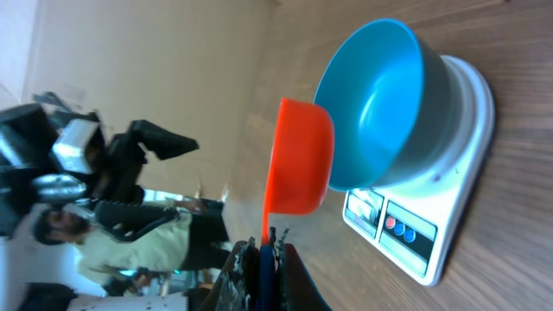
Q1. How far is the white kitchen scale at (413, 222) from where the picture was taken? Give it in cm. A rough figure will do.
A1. 28 cm.

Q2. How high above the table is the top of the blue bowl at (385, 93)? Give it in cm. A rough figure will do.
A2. 11 cm.

